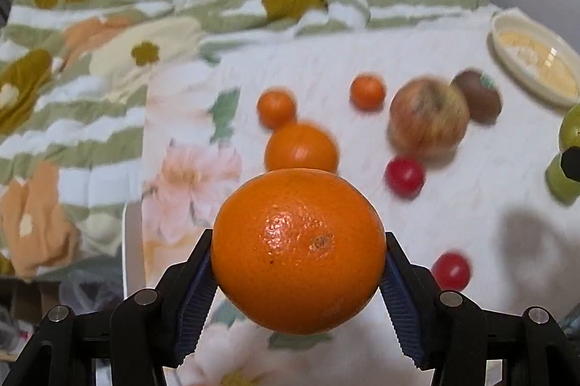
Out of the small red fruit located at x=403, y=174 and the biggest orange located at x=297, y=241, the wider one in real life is the biggest orange.
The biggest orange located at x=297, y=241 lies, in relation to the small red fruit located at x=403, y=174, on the left side of it in the image.
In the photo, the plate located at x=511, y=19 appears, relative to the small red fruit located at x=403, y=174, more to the right.
